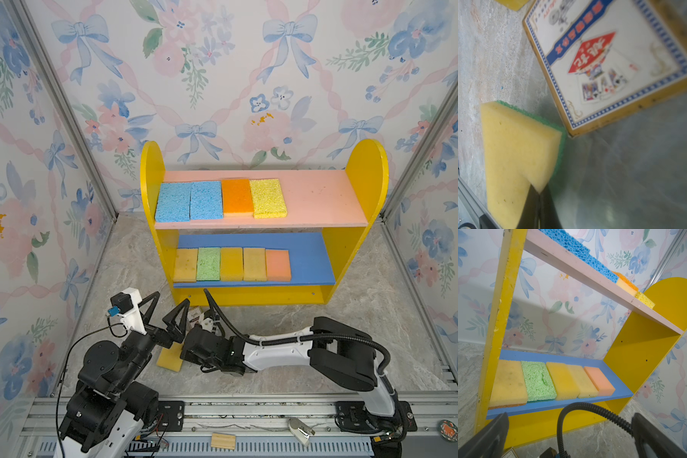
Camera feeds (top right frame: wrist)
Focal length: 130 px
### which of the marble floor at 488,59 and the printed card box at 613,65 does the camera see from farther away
marble floor

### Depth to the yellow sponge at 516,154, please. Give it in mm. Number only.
79

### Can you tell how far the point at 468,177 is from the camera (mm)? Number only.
244

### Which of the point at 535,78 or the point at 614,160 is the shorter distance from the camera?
point at 614,160

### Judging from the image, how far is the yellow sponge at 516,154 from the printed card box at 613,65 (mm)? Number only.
73

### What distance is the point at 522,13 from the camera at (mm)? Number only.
111

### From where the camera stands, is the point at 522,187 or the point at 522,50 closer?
point at 522,187

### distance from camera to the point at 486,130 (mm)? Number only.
91

